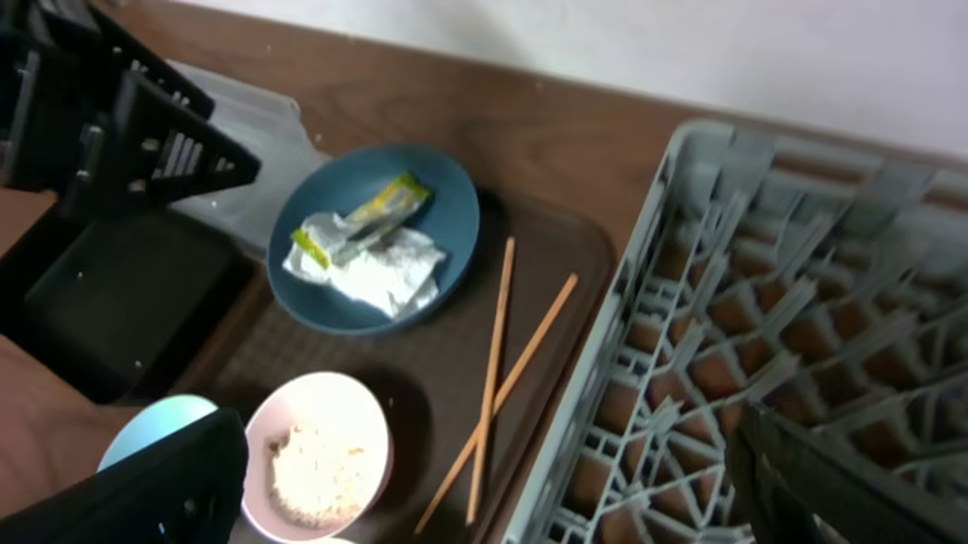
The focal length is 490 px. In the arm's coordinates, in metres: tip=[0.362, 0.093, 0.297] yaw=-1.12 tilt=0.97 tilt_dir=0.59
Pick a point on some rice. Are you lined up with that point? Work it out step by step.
Rice: at (318, 470)
Spot straight below the gripper: (559, 524)
Offset right in the image: about -0.185 m
Offset up in the image: about 0.036 m
Image right, in the arm's axes = (cos(yaw), sin(yaw)) = (cos(-1.12), sin(-1.12)) = (0.436, -0.900)
Image up, in the arm's axes = (-sin(yaw), cos(yaw)) = (0.900, 0.436)
Move = offset right * image right + offset up * image up = -0.185 * (0.436, -0.900) + 0.036 * (0.900, 0.436) = (-0.048, 0.182) m
Target = tip + move = (0.362, 0.093) + (-0.048, 0.182) = (0.314, 0.275) m
Length of the move = sqrt((-0.048)^2 + 0.182^2) = 0.188 m
Lined up (within 0.02 m)? 0.188 >= 0.02, so no
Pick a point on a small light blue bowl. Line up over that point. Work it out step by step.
Small light blue bowl: at (351, 179)
Spot straight below the gripper: (559, 524)
Offset right in the image: about -0.186 m
Offset up in the image: about 0.311 m
Image right, in the arm's axes = (cos(yaw), sin(yaw)) = (cos(-1.12), sin(-1.12)) = (0.436, -0.900)
Image up, in the arm's axes = (-sin(yaw), cos(yaw)) = (0.900, 0.436)
Move = offset right * image right + offset up * image up = -0.186 * (0.436, -0.900) + 0.311 * (0.900, 0.436) = (0.199, 0.303) m
Target = tip + move = (0.362, 0.093) + (0.199, 0.303) = (0.561, 0.396) m
Length of the move = sqrt(0.199^2 + 0.303^2) = 0.363 m
Lined up already (within 0.02 m)? 0.363 >= 0.02, so no
